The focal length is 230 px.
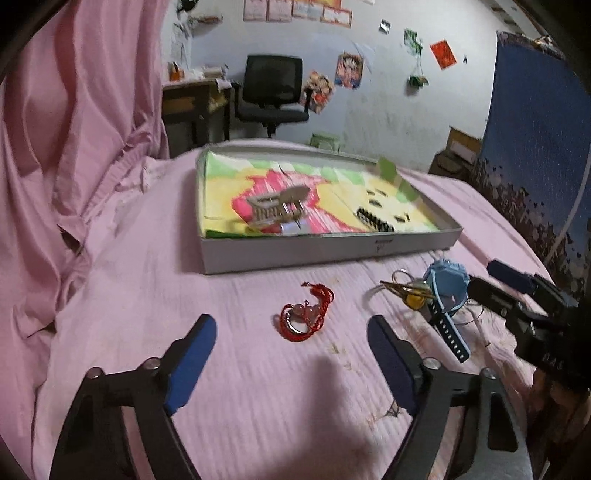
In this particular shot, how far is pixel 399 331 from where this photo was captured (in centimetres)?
15.4

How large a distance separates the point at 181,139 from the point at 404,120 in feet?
7.099

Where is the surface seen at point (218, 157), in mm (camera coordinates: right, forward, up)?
(-116, 320, 157)

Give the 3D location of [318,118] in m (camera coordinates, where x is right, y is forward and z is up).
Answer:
(0.250, 1.823, 1.294)

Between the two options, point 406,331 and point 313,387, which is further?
point 406,331

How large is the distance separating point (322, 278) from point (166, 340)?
5.11 inches

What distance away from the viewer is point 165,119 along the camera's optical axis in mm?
703

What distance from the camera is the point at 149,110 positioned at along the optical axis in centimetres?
58.8

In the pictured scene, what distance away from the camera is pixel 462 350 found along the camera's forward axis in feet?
0.464

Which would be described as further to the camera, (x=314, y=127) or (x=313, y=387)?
(x=314, y=127)

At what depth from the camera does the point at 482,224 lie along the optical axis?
1.253ft

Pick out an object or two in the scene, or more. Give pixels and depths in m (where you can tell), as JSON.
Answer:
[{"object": "watch", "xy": [445, 284], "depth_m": 0.204}, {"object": "red cord bracelet", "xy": [303, 314]}]

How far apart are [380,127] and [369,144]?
22.2 centimetres

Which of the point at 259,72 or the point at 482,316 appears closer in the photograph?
the point at 482,316

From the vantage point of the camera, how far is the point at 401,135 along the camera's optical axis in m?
1.989

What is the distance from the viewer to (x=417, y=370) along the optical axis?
6.2cm

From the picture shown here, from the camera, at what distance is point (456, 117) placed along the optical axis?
179.8 centimetres

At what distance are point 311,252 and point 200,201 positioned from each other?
11.9cm
